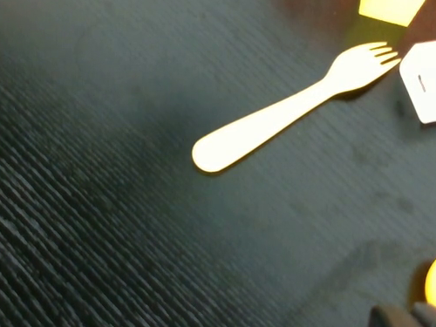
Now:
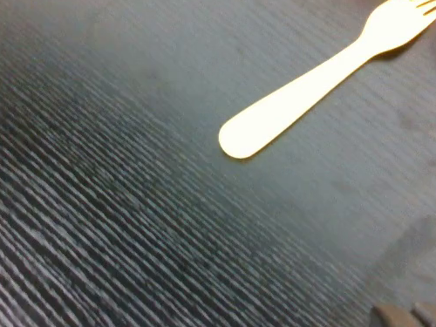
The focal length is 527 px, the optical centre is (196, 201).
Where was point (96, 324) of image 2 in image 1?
[59, 314]
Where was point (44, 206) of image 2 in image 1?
[19, 198]
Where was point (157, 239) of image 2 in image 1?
[125, 239]
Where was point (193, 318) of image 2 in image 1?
[153, 314]
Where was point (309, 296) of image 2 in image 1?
[261, 303]
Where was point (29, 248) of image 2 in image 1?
[0, 237]
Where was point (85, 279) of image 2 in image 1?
[52, 270]
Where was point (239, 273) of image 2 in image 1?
[199, 276]
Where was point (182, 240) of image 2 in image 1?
[149, 242]
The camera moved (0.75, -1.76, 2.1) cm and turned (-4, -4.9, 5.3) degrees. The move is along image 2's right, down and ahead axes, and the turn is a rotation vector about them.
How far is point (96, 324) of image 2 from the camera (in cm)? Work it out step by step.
In image 1: (59, 314)
Lens distortion: small
Without the rotation = (59, 314) rotated by (4, 4.9, -5.3) degrees = (117, 284)
Disparity in y = 284 - 324 = -40 px
Pixels from centre = 284 - 201 = 83 px
Depth = (focal length * move down - pixels from centre * move ahead) / disparity = (527 * (-1.76) - 83 * 2.1) / (-40) = (-927.52 - 174.3) / (-40) = -1101.82 / (-40) = 27.5 cm
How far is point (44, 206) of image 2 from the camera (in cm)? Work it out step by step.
In image 1: (19, 198)
Lens distortion: small
Without the rotation = (19, 198) rotated by (4, 4.9, -5.3) degrees = (66, 176)
Disparity in y = 176 - 206 = -30 px
Pixels from centre = 176 - 201 = -25 px
Depth = (focal length * move down - pixels from centre * move ahead) / disparity = (527 * (-1.76) - (-25) * 2.1) / (-30) = (-927.52 - (-52.5)) / (-30) = -875.02 / (-30) = 29.2 cm
